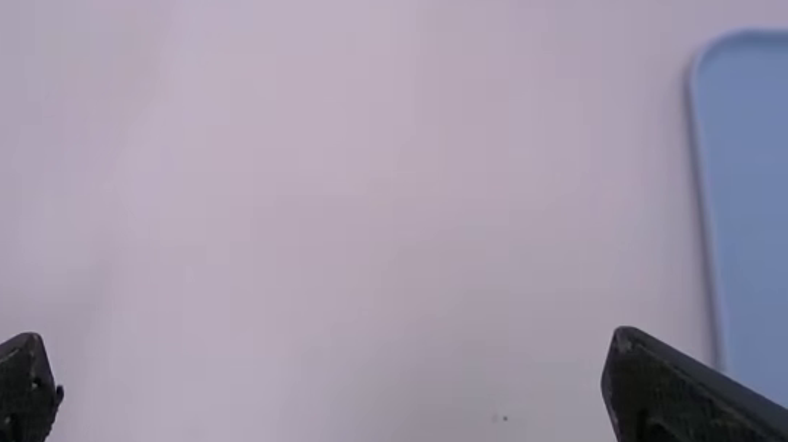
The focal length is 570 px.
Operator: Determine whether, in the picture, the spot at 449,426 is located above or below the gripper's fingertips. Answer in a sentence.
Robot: The spot at 449,426 appears below the gripper's fingertips in the picture.
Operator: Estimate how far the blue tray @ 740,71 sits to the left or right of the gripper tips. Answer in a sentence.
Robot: The lateral shift required before the jaws line up with the blue tray @ 740,71 is 222 mm right.
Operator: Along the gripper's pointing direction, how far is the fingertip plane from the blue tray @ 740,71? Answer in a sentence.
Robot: In the pointing direction, the distance still to close between the jaws and the blue tray @ 740,71 is 224 mm.
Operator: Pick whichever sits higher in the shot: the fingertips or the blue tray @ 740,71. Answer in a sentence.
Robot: In the shot, the blue tray @ 740,71 appears higher than the fingertips.
